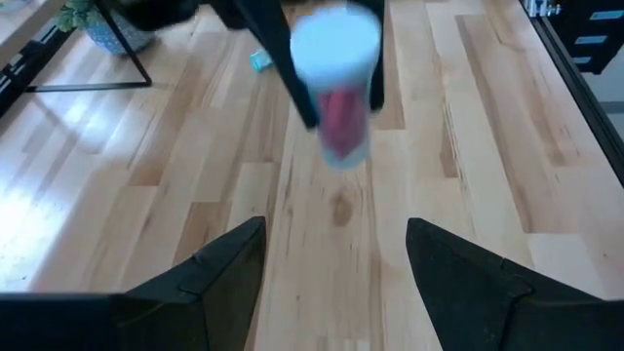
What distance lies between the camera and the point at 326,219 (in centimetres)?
29.5

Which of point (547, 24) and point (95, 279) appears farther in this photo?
point (547, 24)

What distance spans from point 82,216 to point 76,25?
0.884ft

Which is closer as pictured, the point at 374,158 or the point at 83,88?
the point at 374,158

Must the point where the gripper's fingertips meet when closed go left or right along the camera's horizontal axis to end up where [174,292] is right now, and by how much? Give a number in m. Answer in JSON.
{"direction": "left", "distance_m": 0.036}

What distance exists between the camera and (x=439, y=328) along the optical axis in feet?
0.282

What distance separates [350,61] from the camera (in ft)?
0.284

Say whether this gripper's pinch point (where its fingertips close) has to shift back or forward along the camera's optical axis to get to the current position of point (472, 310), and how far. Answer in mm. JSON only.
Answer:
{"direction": "back", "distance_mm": 38}

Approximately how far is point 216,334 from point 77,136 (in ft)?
1.459

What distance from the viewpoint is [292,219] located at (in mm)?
299

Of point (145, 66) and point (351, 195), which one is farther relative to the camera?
point (145, 66)

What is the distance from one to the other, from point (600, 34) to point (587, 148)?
0.385 meters

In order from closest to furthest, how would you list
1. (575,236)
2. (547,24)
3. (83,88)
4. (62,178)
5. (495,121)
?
(575,236) < (495,121) < (62,178) < (547,24) < (83,88)

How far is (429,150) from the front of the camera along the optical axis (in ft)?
1.067

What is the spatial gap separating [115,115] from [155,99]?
5.4cm

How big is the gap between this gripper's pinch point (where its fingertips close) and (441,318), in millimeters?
39

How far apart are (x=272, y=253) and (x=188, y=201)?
10.9cm

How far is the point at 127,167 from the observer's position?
1.178ft

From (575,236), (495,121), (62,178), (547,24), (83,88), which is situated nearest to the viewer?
(575,236)

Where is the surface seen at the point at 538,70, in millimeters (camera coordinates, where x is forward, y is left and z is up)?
(373, -268, 128)

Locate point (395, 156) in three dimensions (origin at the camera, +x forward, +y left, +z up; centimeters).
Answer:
(32.6, -8.4, 2.2)

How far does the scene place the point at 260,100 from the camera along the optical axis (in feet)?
1.302

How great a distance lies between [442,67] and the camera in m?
0.394

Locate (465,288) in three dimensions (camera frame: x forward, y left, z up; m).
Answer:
(0.074, -0.036, -0.026)

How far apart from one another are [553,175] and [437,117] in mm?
123

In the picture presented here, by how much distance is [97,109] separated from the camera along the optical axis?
1.392 feet

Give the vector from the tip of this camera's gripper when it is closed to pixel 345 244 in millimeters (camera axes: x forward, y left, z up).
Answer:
(170, -18, -39)
